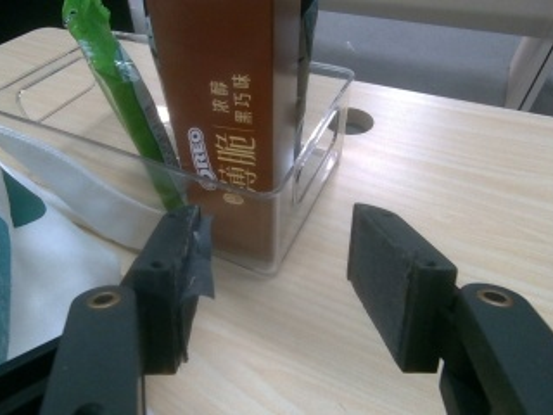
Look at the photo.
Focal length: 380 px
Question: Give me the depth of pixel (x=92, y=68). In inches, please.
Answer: 7.2 inches

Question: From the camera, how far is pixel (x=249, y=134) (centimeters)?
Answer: 18.1 centimeters

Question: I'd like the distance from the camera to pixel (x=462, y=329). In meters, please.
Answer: 0.067 meters

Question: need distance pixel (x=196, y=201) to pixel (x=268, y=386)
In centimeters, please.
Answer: 11.2 centimeters

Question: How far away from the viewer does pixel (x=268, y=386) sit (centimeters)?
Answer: 20.5 centimeters

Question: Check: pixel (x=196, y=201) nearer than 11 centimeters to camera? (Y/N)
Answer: N

